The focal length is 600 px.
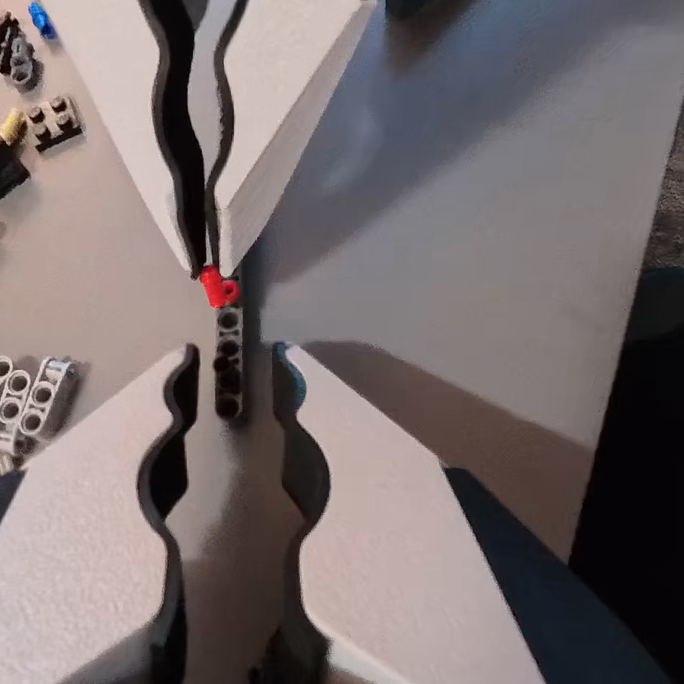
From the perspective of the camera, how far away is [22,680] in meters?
0.055

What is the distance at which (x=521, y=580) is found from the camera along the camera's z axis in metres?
0.078

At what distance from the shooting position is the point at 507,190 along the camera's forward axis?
18.1cm

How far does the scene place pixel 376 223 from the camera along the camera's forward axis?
0.585ft

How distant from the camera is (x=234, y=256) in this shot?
141mm

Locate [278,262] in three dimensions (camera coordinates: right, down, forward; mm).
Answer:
(-19, -22, 175)

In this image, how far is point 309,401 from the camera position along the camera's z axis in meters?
0.110

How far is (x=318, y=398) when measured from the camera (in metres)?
0.111

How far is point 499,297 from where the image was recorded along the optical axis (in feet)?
0.555

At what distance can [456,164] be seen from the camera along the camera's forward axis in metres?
0.185
